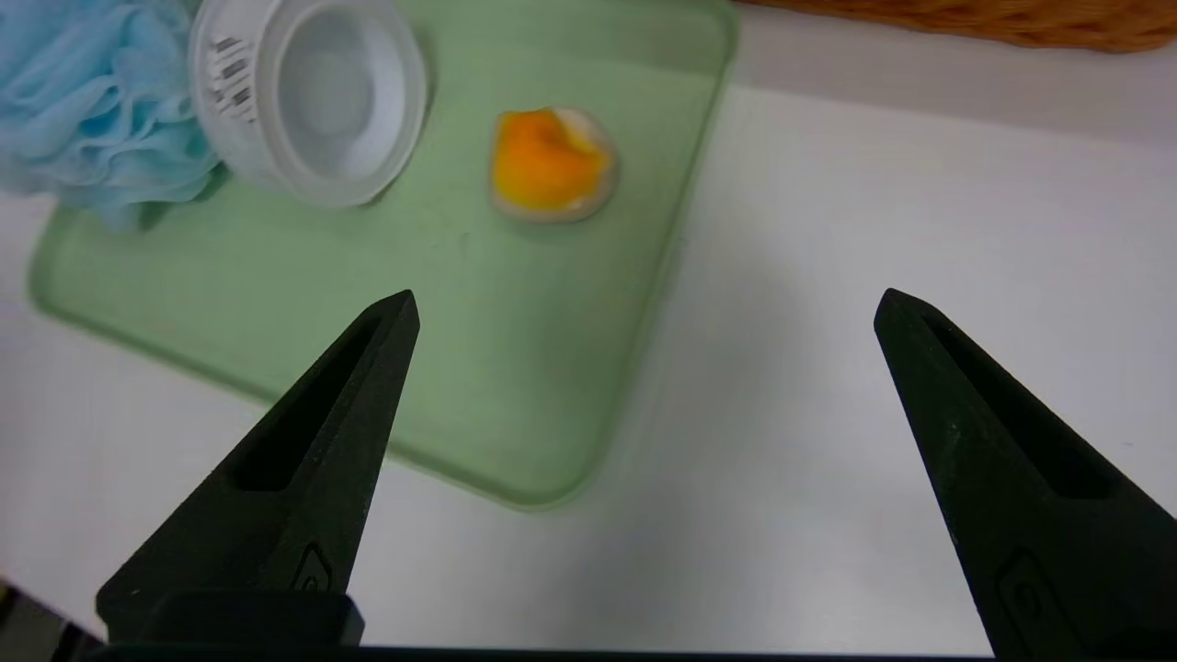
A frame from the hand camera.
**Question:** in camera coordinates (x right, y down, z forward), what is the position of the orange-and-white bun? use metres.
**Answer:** (-0.017, -0.075, 0.261)

